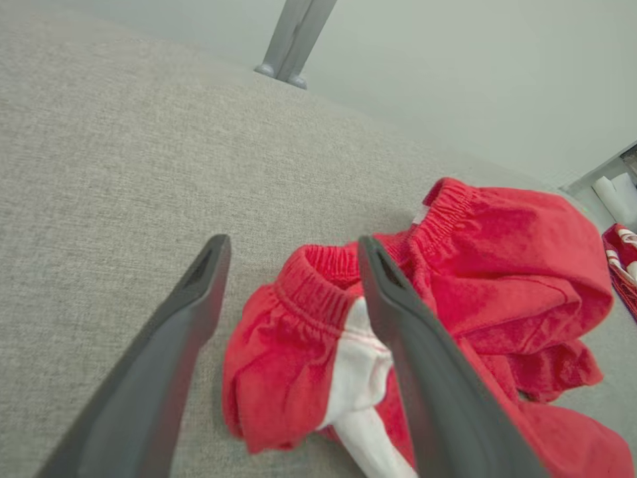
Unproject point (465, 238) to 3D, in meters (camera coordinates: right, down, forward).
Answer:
(0.085, -0.001, 0.196)

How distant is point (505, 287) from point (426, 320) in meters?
0.12

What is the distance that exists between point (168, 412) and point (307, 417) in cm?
6.0

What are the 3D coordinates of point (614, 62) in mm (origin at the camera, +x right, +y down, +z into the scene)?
(644, -385, 715)

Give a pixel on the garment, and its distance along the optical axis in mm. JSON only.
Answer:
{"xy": [509, 252], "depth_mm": 188}

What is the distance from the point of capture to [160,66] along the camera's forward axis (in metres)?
0.24

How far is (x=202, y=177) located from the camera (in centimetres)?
19.3

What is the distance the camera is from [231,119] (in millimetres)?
241

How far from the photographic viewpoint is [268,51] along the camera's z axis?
0.57 meters

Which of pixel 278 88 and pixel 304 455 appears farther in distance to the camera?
pixel 278 88

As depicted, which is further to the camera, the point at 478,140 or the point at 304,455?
the point at 478,140

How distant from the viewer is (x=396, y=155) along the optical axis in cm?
33.5

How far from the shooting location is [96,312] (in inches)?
5.04

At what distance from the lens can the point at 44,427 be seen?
0.337 feet

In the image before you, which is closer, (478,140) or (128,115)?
(128,115)

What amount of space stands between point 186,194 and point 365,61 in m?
0.57

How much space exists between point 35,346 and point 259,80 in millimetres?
279

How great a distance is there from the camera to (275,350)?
121 mm
